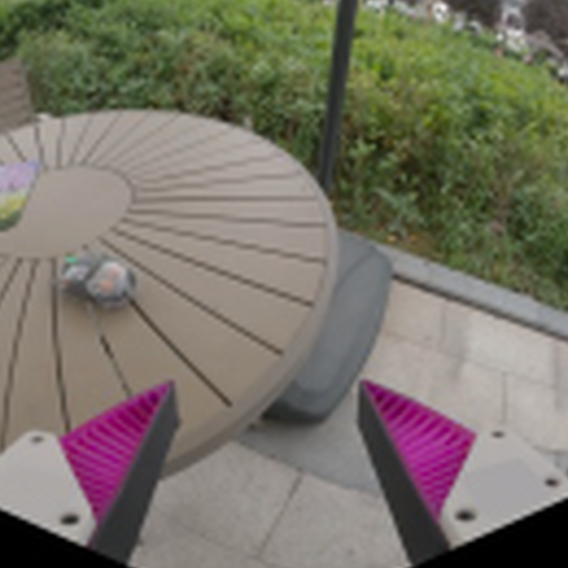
(1) How much distance separates the camera from the mouse at pixel x=98, y=277?
Solution: 14.6 inches.
(2) How much distance separates the camera from the spot at pixel x=286, y=102?
Solution: 70.6 inches.
(3) How much distance separates the camera from the round slatted table at pixel x=2, y=347?
Solution: 12.5 inches.
(4) How much distance separates the camera from the spot at pixel x=211, y=517?
Solution: 38.8 inches.
(5) How much distance separates the camera from the spot at pixel x=203, y=107?
Solution: 79.4 inches.
(6) How much distance separates the camera from the spot at pixel x=316, y=504?
Solution: 41.5 inches.
(7) whats closer to the camera the spot at pixel x=102, y=246 or the spot at pixel x=168, y=41
Solution: The spot at pixel x=102, y=246.
(8) Are the camera and the spot at pixel x=321, y=430 more than 60 inches apart? Write 1 for yes and 0 for no.
Solution: 0
